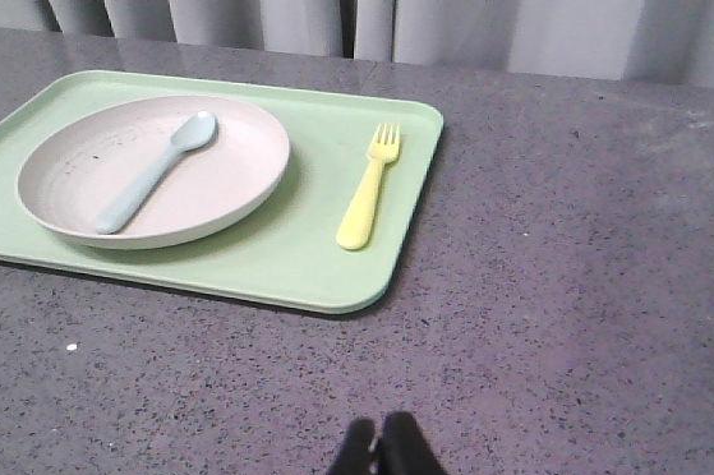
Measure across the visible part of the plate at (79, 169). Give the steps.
True size ≈ 19.2 cm
Edges: (18, 197), (289, 148)
Size in pixels = √((289 − 18)² + (197 − 148)²) = 275 px
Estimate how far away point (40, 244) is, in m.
0.441
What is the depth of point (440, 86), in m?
0.614
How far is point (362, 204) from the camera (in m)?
0.458
